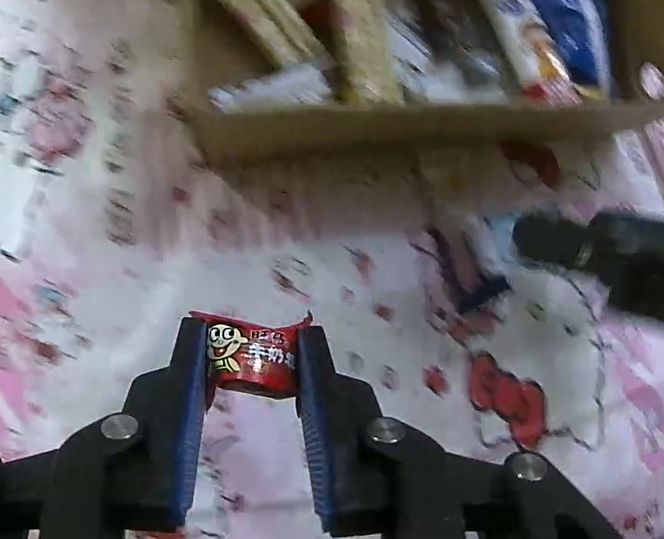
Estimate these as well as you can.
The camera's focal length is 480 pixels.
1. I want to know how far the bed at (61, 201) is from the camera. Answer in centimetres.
20.9
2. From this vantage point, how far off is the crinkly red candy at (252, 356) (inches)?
4.6
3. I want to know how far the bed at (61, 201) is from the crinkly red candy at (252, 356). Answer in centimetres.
15.6
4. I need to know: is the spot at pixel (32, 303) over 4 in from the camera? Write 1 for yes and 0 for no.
1
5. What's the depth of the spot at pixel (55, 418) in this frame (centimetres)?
18.7
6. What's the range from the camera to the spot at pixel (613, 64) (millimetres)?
268
